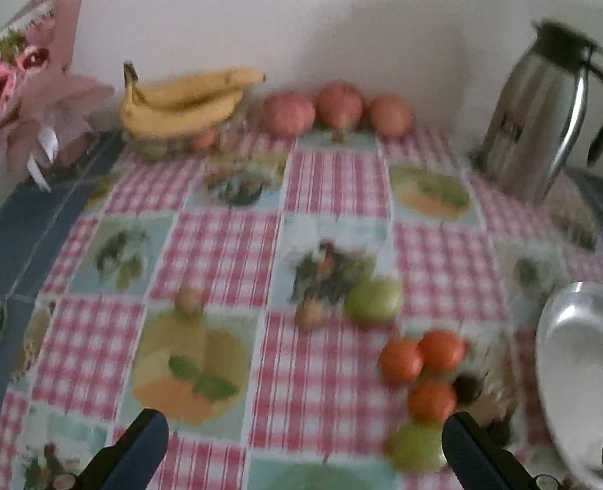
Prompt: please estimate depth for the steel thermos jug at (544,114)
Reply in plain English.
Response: The camera sees the steel thermos jug at (544,114) at a depth of 0.315m.

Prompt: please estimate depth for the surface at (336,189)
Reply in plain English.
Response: The camera sees the surface at (336,189) at a depth of 0.389m.

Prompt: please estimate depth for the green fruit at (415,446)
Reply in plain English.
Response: The camera sees the green fruit at (415,446) at a depth of 0.183m.

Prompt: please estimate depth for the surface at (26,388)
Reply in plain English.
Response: The camera sees the surface at (26,388) at a depth of 0.230m.

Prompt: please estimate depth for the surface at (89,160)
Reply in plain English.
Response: The camera sees the surface at (89,160) at a depth of 0.485m.

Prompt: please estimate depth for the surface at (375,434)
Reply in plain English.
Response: The camera sees the surface at (375,434) at a depth of 0.215m.

